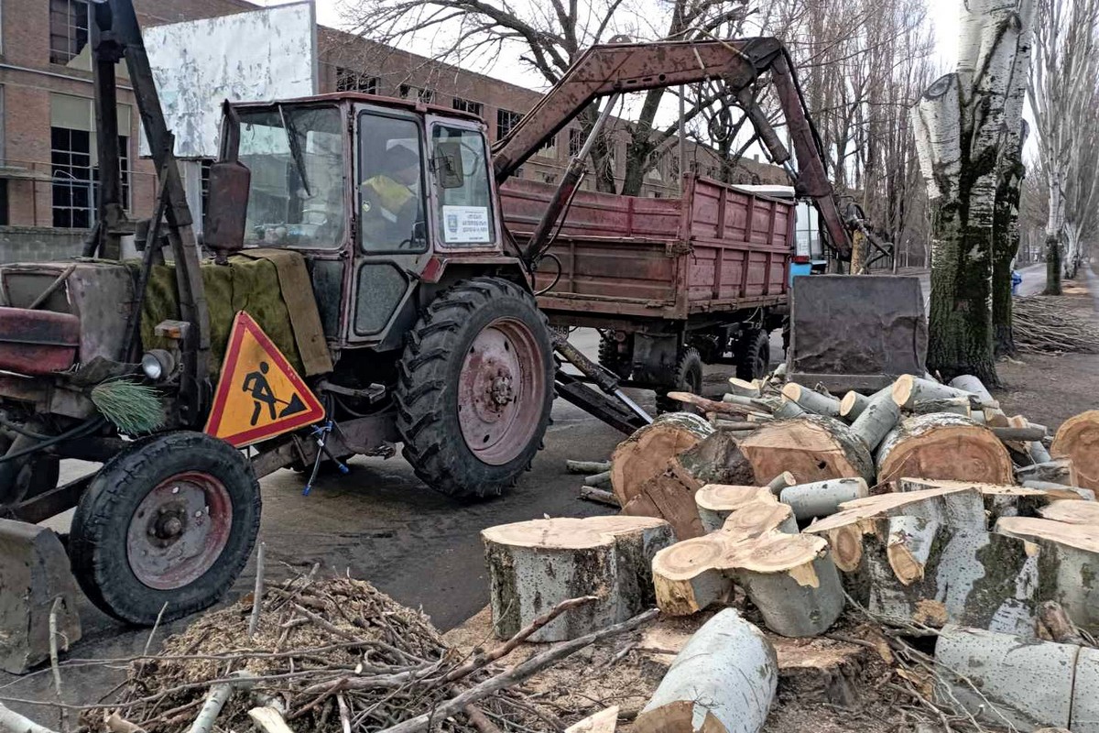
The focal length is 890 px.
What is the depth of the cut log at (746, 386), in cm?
686.3
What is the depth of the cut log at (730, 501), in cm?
397.9
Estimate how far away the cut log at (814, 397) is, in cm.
580.5
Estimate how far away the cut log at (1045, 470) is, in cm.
462.9
